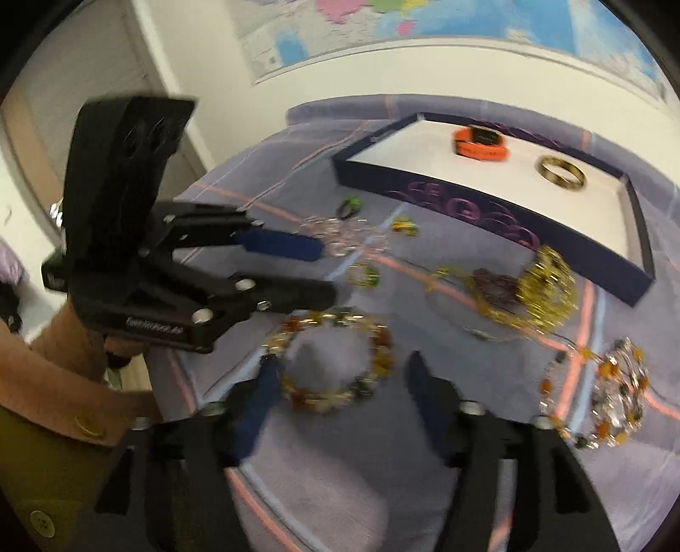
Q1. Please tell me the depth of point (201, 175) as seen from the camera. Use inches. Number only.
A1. 47.5

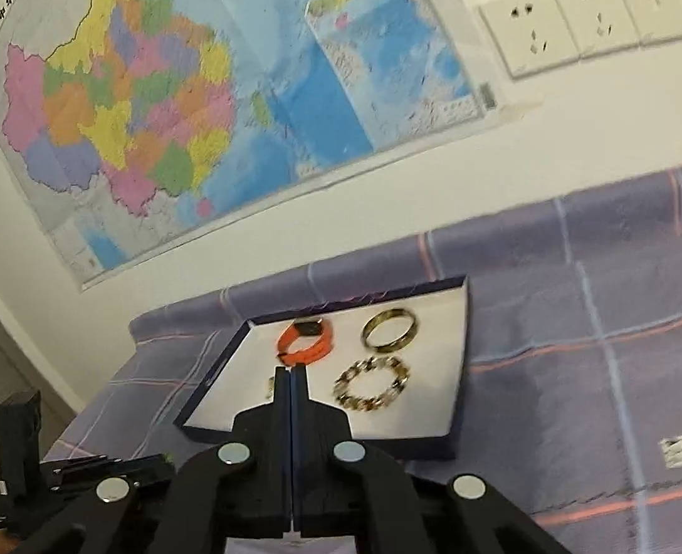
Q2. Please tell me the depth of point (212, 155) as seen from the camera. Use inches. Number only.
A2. 19.5

